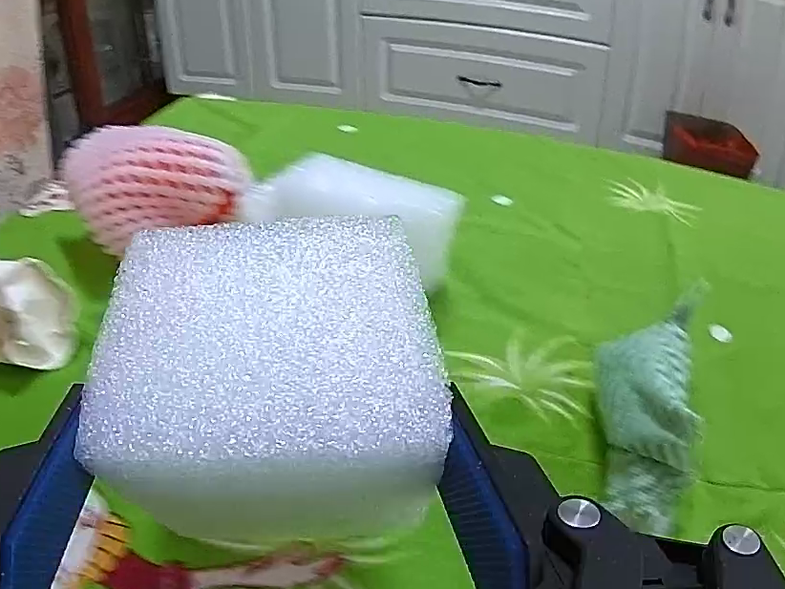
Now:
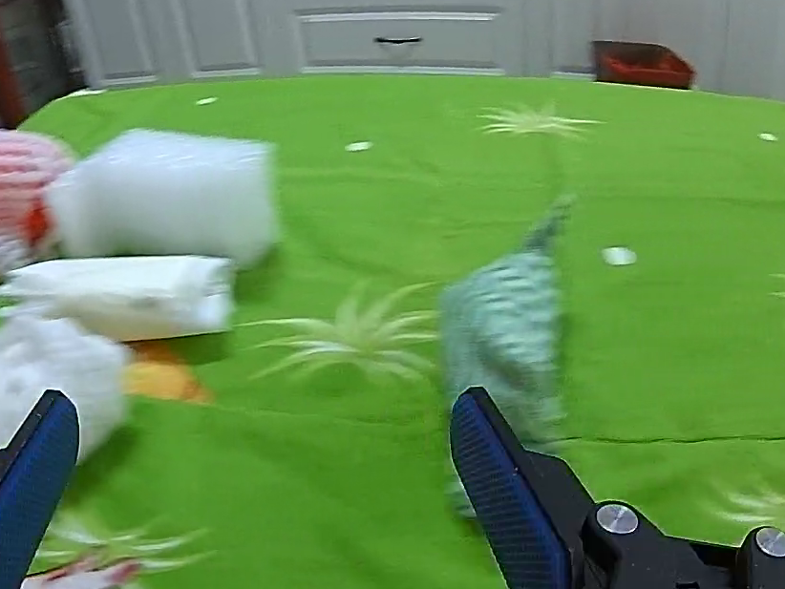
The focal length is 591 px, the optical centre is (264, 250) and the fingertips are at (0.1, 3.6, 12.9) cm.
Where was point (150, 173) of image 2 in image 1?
[345, 202]
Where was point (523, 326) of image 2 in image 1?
[672, 384]
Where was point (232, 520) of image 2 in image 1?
[432, 525]
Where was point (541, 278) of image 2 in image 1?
[681, 347]
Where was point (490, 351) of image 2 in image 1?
[655, 402]
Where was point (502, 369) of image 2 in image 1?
[662, 415]
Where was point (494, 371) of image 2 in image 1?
[654, 418]
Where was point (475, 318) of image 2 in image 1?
[641, 373]
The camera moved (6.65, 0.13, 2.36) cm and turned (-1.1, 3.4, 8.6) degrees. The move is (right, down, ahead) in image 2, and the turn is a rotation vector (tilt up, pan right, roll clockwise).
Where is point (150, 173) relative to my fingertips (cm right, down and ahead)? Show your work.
Match in image 1: (345, 202)
Lens distortion: small
Without the rotation = (345, 202) rotated by (1.1, -3.4, -8.6) degrees = (301, 182)
Shift in x = 301 - 150 = 151 px
Pixels from centre = 301 - 264 = 37 px
Depth = (focal length · move right - pixels from centre · move ahead) / shift = (591 · 6.65 - 37 · 2.36) / 151 = (3930.15 - 87.32) / 151 = 3842.83 / 151 = 25.4 cm
Right of the camera = (x - centre x) · depth / focal length = (150 - 264) · 25.4 / 591 = -4.9 cm
Down from the camera = (y - centre y) · depth / focal length = (173 - 250) · 25.4 / 591 = -3.3 cm
From the fingertips = (right, down, depth) - fingertips = (-4.9, -3.3, 25.4) - (0.1, 3.6, 12.9) = (-5.0, -6.9, 12.5) cm
Would closing now pinch that exact spot? no
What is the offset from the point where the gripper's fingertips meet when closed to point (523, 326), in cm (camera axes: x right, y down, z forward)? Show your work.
Match in image 1: (672, 384)
Lens distortion: too large to triangulate
Depth by eye ≈ 15.1 cm
Right of the camera ≈ 7.2 cm
Down from the camera ≈ 2.1 cm
From the fingertips = (right, down, depth) - fingertips = (7.2, 2.1, 15.1) - (0.1, 3.6, 12.9) = (7.1, -1.5, 2.2) cm
Would closing now pinch that exact spot? no
